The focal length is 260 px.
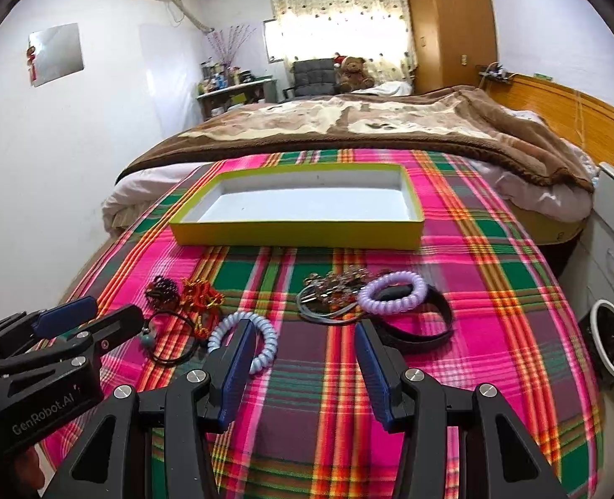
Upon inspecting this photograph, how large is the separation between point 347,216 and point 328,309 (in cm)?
13.2

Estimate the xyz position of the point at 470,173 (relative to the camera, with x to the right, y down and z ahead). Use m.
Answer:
(0.280, -0.134, 0.362)

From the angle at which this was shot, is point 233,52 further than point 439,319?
Yes

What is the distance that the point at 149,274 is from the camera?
255 millimetres

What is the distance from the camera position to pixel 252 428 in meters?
0.125

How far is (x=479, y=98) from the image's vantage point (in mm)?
1148

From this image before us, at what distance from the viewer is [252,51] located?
6.899 feet

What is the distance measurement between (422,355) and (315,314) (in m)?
0.085

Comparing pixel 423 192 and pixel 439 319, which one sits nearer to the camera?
pixel 439 319

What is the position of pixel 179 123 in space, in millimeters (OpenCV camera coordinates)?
(-1124, -1138, 1886)

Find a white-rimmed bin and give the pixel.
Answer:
[612,342]

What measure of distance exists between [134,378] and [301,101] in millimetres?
1889

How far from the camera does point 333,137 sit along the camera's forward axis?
2.014 ft

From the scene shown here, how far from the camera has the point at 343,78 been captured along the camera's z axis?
209.6 cm

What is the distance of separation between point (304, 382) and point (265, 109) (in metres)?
1.726

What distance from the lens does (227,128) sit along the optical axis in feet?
3.080

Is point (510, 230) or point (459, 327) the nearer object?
point (459, 327)

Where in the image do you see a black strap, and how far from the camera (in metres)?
(426, 328), 0.170 metres

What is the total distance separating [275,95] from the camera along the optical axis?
7.446 feet
